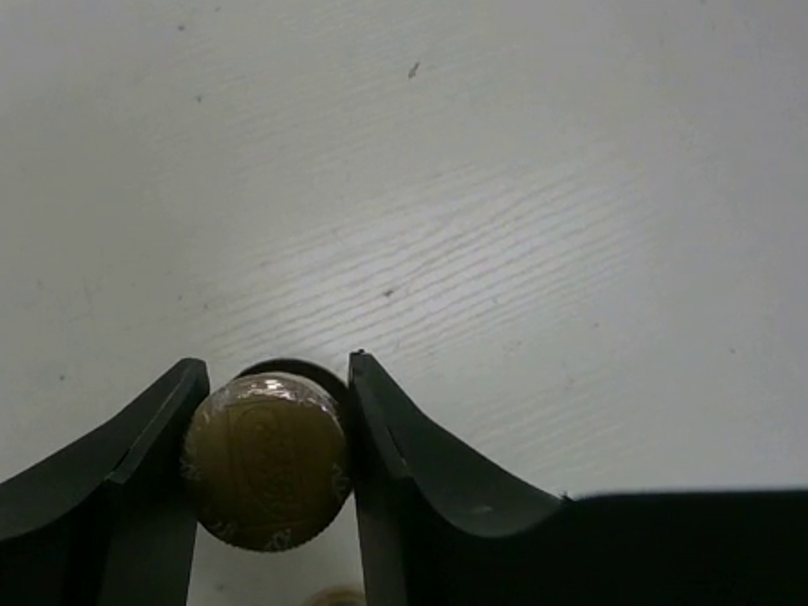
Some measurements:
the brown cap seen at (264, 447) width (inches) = 1
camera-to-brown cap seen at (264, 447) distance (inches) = 4
